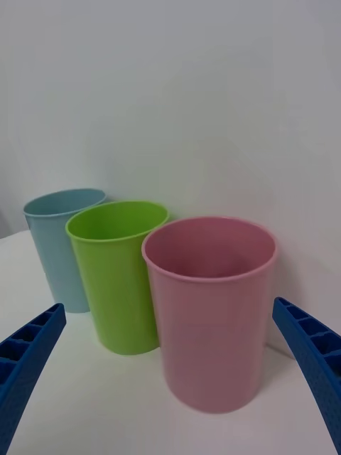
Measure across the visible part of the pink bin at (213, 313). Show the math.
True span ≈ 26.7 cm
Edge pixels: (203, 217), (238, 408)
Span in the image = √((238 − 203)² + (408 − 217)²) = 194 px
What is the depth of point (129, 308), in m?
0.429
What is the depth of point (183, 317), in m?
0.311
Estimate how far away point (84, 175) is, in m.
0.648
